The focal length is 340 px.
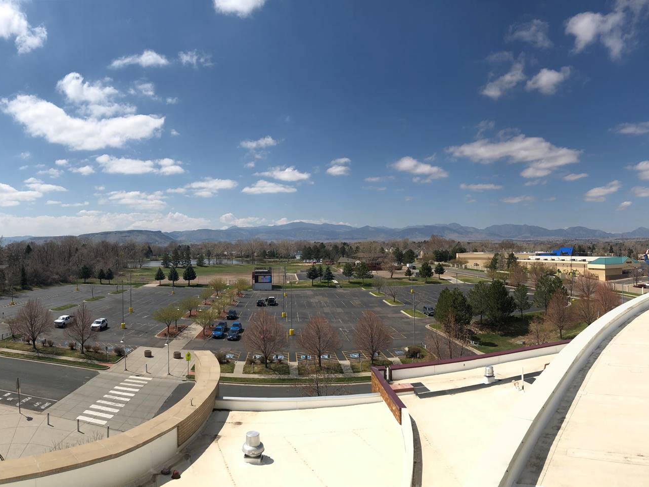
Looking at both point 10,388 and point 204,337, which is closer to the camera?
point 10,388

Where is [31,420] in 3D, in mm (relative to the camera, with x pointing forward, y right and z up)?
(18626, -17276, -10458)

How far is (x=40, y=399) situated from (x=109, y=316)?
24722 millimetres

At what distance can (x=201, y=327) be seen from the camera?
39972 millimetres

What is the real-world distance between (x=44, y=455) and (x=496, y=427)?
9304mm

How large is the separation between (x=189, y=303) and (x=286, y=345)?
15.3m

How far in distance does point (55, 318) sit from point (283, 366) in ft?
114

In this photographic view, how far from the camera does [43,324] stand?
30735 mm

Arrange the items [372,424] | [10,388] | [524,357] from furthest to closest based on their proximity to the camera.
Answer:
[10,388]
[524,357]
[372,424]

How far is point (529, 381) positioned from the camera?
11.5 m

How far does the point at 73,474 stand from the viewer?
519cm

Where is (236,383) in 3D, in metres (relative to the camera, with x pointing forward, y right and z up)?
(25.39, -6.77, -10.72)

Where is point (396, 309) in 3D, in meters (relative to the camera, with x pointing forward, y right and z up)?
(51.17, 10.40, -9.89)

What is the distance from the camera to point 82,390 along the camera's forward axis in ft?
74.8

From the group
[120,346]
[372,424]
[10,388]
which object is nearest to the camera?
[372,424]

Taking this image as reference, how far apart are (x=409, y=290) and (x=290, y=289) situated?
23.9m

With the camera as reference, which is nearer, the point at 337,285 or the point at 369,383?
the point at 369,383

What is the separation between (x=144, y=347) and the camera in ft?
106

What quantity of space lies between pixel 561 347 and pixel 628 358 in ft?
23.5

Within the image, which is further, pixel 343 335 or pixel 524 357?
pixel 343 335

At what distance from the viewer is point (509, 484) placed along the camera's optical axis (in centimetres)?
444

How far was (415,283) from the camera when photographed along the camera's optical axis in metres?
77.9

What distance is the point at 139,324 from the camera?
40092 millimetres
